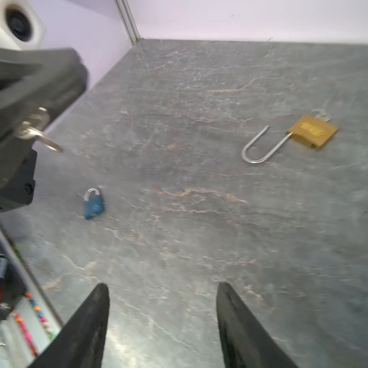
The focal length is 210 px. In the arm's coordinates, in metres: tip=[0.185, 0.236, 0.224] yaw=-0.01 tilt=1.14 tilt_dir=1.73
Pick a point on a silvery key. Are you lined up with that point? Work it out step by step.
Silvery key: at (35, 126)
Going straight down, the gripper lands at: (219, 324)
Gap right in the picture ≈ -0.045 m
Gap up in the picture ≈ 0.064 m
Picture right, in the arm's axes = (cos(yaw), sin(yaw)) = (cos(-0.01), sin(-0.01)) = (1.000, -0.010)
Picture up, in the arm's axes = (-sin(yaw), cos(yaw)) = (0.010, 1.000)
Move = gap right · picture right + gap up · picture up = -0.045 · (1.000, -0.010) + 0.064 · (0.010, 1.000) = (-0.044, 0.064) m
New position = tip + move = (0.185, 0.236) + (-0.044, 0.064) = (0.141, 0.300) m
Length of the move = √((-0.044)² + 0.064²) = 0.078 m
Lined up (within 0.02 m)? 0.078 ≥ 0.02, so no
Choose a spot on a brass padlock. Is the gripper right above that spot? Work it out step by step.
Brass padlock: at (313, 131)
Going straight down, the gripper lands at: (219, 324)
Gap right in the picture ≈ 0.193 m
Gap up in the picture ≈ 0.237 m
Picture right, in the arm's axes = (cos(yaw), sin(yaw)) = (cos(-0.01), sin(-0.01)) = (1.000, -0.010)
Picture up, in the arm's axes = (-sin(yaw), cos(yaw)) = (0.010, 1.000)
Move = gap right · picture right + gap up · picture up = 0.193 · (1.000, -0.010) + 0.237 · (0.010, 1.000) = (0.195, 0.235) m
New position = tip + move = (0.185, 0.236) + (0.195, 0.235) = (0.380, 0.471) m
Length of the move = √(0.195² + 0.235²) = 0.305 m
Lined up (within 0.02 m)? 0.305 ≥ 0.02, so no
